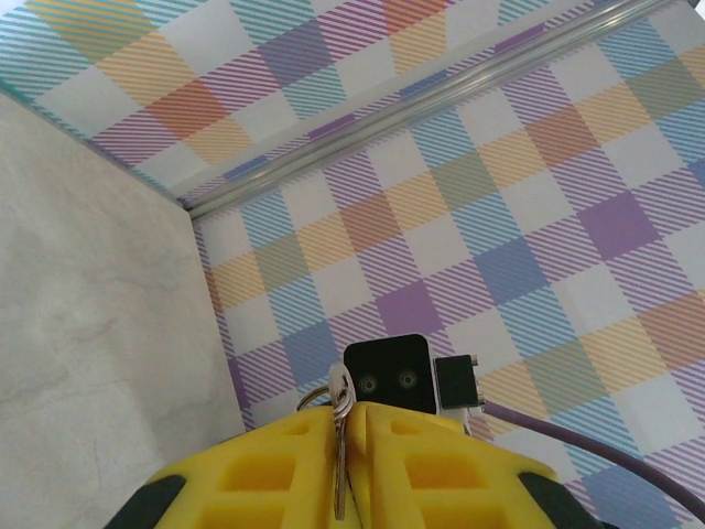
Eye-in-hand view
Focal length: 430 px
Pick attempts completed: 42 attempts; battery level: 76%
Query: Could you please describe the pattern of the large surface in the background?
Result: Multicoloured checks with striped squares
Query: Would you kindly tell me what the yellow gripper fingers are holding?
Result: A silver-coloured key
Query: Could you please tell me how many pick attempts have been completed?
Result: 42 pick attempts have been completed.
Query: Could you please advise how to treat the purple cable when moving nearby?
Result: Avoid pulling or snagging it
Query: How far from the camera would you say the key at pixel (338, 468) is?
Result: About 8.9 centimeters
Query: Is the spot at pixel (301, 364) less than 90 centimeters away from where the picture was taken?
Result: Yep
